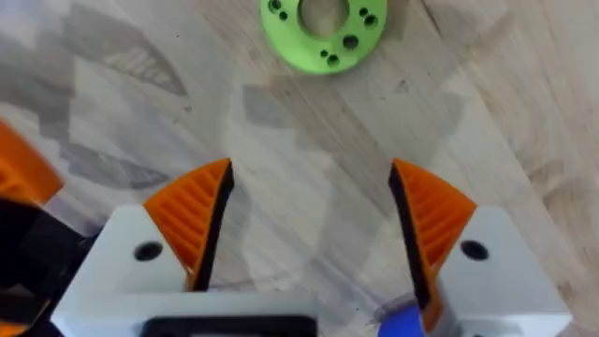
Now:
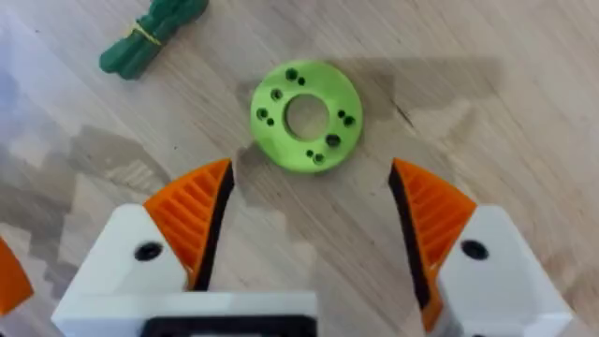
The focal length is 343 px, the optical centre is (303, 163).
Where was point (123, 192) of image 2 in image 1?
[125, 79]
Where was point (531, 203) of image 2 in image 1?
[539, 118]
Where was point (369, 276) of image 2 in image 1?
[368, 174]
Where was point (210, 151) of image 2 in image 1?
[215, 42]
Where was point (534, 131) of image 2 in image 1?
[567, 43]
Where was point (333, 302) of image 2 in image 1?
[333, 193]
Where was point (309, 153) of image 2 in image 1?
[323, 53]
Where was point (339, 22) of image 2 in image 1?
out of view
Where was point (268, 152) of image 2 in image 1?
[278, 48]
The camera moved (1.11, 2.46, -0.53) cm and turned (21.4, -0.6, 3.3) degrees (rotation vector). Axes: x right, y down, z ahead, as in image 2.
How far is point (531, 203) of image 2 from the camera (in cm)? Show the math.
In image 1: (539, 118)
Lens distortion: small
With the camera's turn undone = (539, 118) rotated by (-21.4, 0.6, -3.3) degrees = (548, 234)
Disparity in y = 234 − 203 = 31 px
Pixels from centre = 234 − 163 = 71 px
Depth = (focal length × move down − pixels from centre × move ahead) ÷ disparity = (343 × 2.46 − 71 × (-0.53)) ÷ 31 = (843.78 − (-37.63)) ÷ 31 = 881.41 ÷ 31 = 28.4 cm
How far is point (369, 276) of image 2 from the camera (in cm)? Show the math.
In image 1: (368, 174)
Lens distortion: small
With the camera's turn undone = (368, 174) rotated by (-21.4, 0.6, -3.3) degrees = (382, 306)
Disparity in y = 306 − 276 = 30 px
Pixels from centre = 306 − 163 = 143 px
Depth = (focal length × move down − pixels from centre × move ahead) ÷ disparity = (343 × 2.46 − 143 × (-0.53)) ÷ 30 = (843.78 − (-75.79)) ÷ 30 = 919.57 ÷ 30 = 30.7 cm
